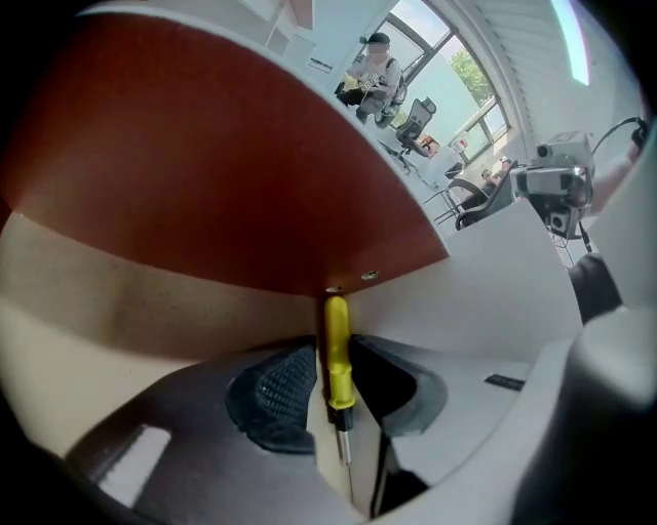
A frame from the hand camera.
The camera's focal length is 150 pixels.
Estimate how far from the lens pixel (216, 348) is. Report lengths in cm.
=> Roughly 7 centimeters.
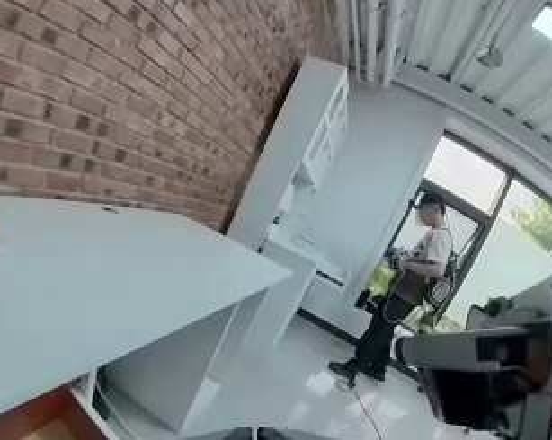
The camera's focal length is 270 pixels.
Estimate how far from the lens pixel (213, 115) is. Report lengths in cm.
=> Roughly 127 centimeters.
